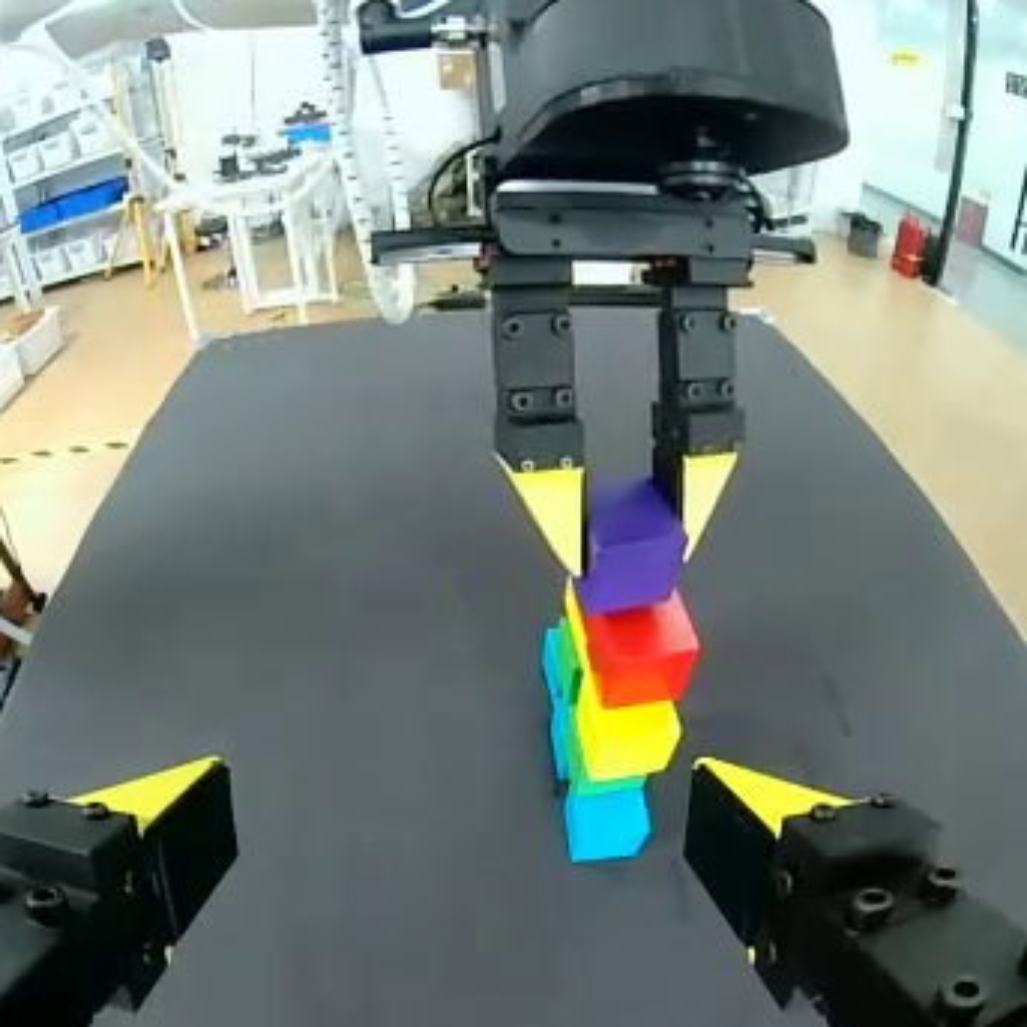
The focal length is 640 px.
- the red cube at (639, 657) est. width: 37 millimetres.
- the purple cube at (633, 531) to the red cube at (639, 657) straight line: 41 millimetres.
